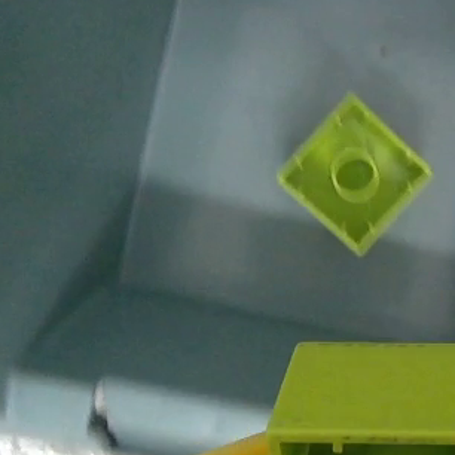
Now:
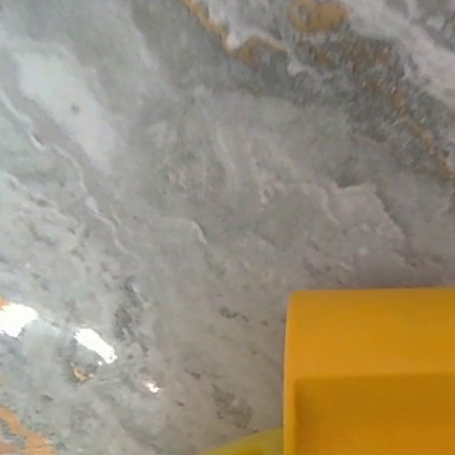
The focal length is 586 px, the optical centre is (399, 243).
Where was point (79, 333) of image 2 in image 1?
out of view
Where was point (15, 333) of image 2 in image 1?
out of view
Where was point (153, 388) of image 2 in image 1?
out of view
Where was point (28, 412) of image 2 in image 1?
out of view
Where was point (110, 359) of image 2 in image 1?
out of view
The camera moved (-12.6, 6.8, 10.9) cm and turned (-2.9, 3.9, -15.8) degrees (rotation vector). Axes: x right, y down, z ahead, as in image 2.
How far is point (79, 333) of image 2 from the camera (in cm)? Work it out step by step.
Same point in image 1: out of view, so can't triangulate
Estimated depth ~ 8.6 cm
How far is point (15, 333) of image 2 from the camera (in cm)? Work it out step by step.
Same point in image 1: out of view, so can't triangulate
Estimated depth ~ 8.5 cm
